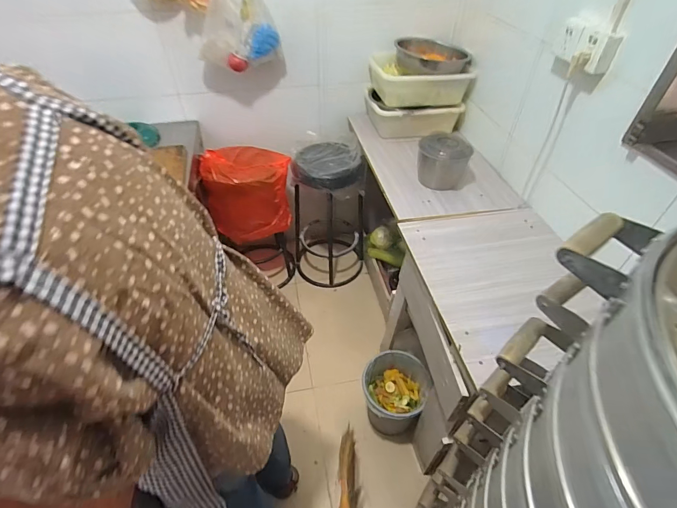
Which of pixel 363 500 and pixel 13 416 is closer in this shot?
pixel 13 416

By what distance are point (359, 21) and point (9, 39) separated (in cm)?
147.3

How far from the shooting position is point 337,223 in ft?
6.722

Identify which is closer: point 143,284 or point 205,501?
point 143,284

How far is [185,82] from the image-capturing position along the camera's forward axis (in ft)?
5.263

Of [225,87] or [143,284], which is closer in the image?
[143,284]

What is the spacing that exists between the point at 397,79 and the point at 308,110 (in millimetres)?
473

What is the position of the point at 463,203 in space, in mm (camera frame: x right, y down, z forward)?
(440, -177, 1294)

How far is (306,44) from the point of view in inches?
62.35

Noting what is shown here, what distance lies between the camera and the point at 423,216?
4.000 ft

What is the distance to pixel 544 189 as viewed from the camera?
1.200 meters

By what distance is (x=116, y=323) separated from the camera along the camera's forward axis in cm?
37.7

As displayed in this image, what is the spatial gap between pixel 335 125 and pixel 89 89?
1.130 m

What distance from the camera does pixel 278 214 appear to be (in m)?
1.710

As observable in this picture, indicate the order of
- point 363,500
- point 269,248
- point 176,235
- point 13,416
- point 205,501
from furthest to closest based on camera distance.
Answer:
1. point 269,248
2. point 363,500
3. point 205,501
4. point 176,235
5. point 13,416

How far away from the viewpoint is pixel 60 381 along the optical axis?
32.7 centimetres

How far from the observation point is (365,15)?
1532mm

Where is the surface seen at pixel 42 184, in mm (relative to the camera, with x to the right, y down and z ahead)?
(-272, -63, 338)

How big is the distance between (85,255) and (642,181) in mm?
1127

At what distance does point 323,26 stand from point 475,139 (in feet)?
2.642

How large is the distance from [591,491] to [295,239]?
172.9 centimetres

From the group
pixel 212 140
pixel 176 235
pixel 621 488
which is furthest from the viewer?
pixel 212 140

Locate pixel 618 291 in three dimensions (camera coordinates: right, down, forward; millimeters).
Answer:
(312, 42, 410)
